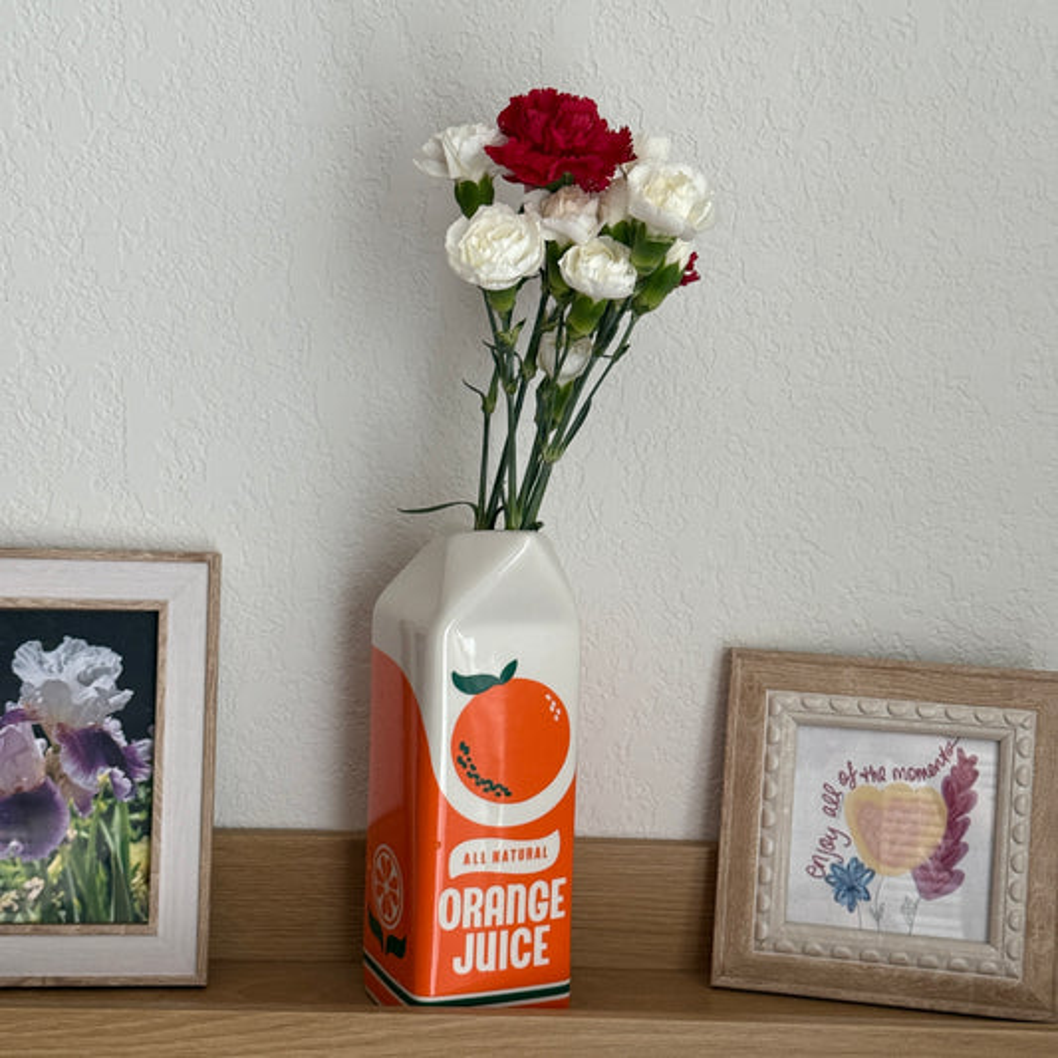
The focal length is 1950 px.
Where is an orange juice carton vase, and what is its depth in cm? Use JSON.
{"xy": [471, 777], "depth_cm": 95.6}
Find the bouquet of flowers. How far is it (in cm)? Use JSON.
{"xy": [572, 259], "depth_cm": 92.0}
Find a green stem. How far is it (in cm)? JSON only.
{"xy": [572, 415], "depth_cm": 103.4}
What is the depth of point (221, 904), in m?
1.032
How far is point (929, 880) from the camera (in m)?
1.017
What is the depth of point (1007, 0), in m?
1.024
